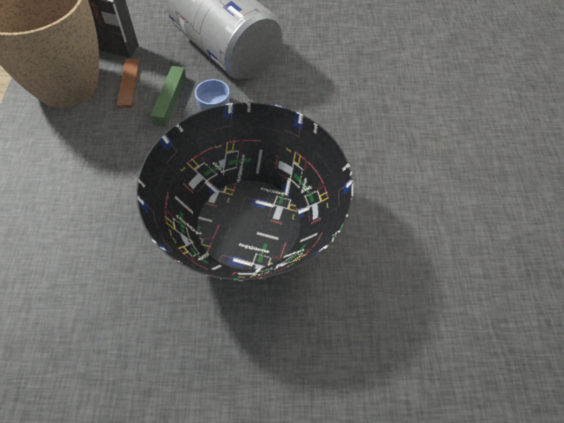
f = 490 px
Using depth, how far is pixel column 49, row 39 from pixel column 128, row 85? 10 centimeters
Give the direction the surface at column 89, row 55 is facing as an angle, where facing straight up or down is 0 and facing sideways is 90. 81 degrees
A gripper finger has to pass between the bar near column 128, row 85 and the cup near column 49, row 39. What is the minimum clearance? 2 centimeters
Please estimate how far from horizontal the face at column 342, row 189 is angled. 64 degrees
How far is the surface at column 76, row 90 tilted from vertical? 17 degrees
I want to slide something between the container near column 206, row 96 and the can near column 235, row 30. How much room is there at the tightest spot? 1 centimeter
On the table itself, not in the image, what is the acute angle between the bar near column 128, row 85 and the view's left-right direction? 88 degrees
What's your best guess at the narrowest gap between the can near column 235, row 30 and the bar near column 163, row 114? 3 centimeters
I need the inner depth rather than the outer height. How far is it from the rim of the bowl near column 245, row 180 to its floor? 6 centimeters
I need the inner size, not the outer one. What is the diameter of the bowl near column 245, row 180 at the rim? 16 centimeters
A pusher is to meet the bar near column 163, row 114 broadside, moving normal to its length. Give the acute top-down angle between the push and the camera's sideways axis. 9 degrees
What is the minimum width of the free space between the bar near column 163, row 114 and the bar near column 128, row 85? 3 centimeters
